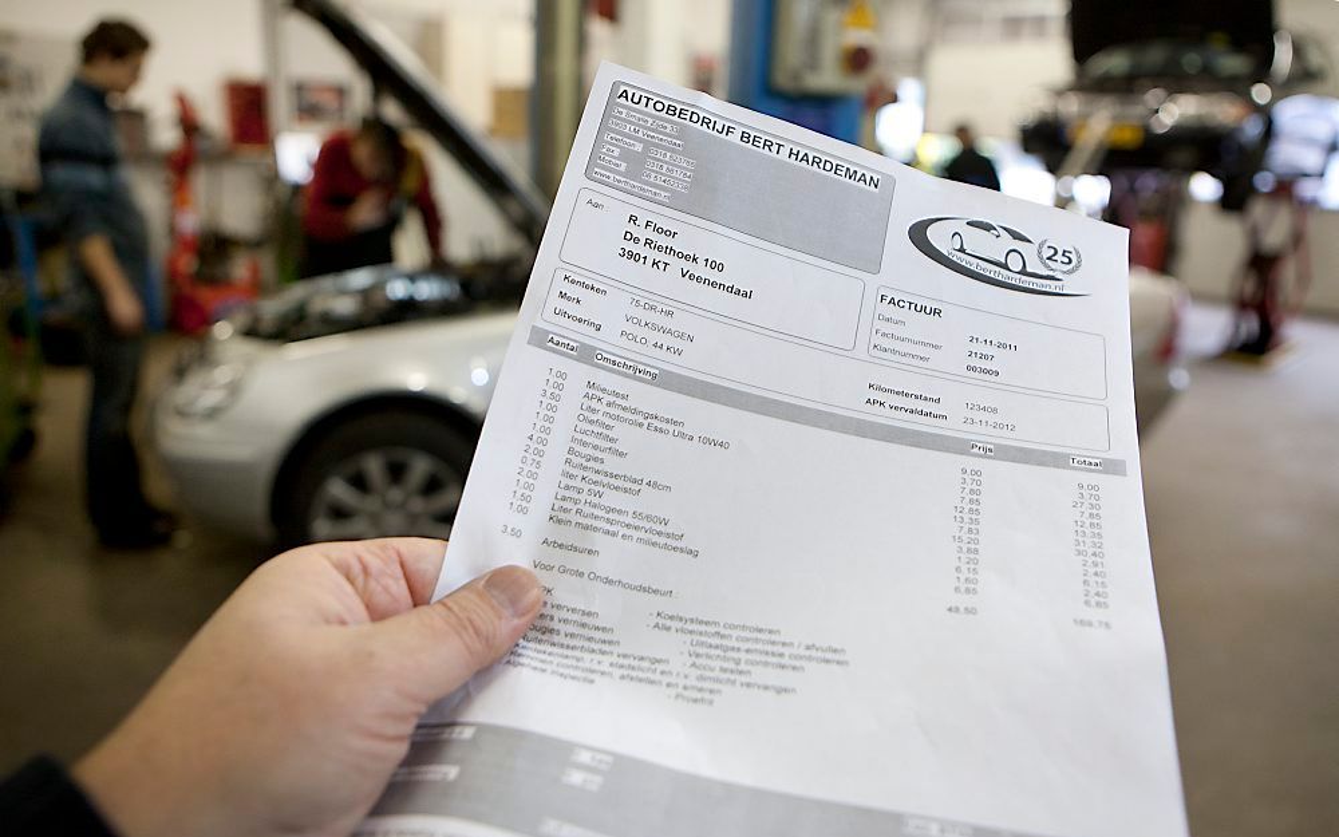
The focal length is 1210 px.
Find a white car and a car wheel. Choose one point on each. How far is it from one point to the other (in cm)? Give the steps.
White car: at (402, 405), depth ≈ 392.1 cm
Car wheel: at (378, 481), depth ≈ 391.9 cm
Offset in the image plane ≈ 25.8 cm
Depth offset = 392.1 - 391.9 = 0.2 cm
Straight-line distance = √(offset in the image plane² + depth offset²) = √(25.8² + 0.2²) = 25.8 cm
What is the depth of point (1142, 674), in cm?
165.4
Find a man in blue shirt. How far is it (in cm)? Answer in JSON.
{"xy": [106, 273], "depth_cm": 419.3}
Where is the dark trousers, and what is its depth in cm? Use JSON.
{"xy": [114, 431], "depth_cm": 449.6}
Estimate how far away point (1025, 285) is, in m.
1.742
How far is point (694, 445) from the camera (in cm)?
169.4
